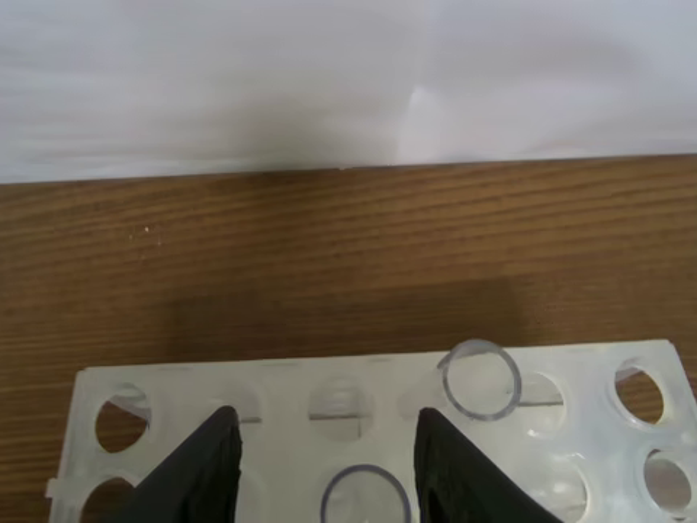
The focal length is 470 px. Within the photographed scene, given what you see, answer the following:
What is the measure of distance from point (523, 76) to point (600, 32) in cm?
3.6

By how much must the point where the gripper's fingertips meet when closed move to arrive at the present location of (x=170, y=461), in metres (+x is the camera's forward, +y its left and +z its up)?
(-0.025, 0.023, 0.005)

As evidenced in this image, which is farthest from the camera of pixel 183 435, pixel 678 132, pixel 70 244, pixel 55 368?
pixel 678 132

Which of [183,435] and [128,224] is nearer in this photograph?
[183,435]

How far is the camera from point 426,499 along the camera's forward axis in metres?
0.095

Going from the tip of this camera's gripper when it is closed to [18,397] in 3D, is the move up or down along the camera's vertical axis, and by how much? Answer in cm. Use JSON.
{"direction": "down", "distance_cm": 3.0}

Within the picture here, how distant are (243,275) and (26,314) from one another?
11.5 cm

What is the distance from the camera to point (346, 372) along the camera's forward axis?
141 mm

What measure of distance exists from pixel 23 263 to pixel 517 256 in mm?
275

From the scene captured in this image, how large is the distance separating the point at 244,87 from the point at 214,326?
0.397 feet

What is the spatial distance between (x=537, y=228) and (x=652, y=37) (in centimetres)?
10.6

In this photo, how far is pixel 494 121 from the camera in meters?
0.268

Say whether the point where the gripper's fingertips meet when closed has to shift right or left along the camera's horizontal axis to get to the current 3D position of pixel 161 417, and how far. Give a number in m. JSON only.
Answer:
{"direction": "left", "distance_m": 0.049}

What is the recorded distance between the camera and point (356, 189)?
28.4 centimetres

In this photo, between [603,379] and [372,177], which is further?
[372,177]

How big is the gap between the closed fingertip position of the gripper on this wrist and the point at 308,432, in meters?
0.039

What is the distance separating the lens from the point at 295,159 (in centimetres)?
28.1

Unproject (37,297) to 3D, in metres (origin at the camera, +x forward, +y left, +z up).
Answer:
(0.242, 0.167, -0.019)

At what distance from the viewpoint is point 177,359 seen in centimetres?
23.1

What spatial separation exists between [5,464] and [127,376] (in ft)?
0.419

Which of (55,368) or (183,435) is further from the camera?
(55,368)

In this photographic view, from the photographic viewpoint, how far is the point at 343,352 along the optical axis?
0.776 feet

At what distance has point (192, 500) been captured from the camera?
0.075 metres

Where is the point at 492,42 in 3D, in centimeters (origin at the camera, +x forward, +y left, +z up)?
(22.1, -6.7, 10.2)

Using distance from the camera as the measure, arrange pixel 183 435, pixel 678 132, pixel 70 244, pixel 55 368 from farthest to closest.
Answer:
pixel 678 132 > pixel 70 244 > pixel 55 368 > pixel 183 435

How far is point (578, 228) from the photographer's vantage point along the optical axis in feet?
0.915

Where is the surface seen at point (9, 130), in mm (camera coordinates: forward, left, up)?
(241, 181, 70)
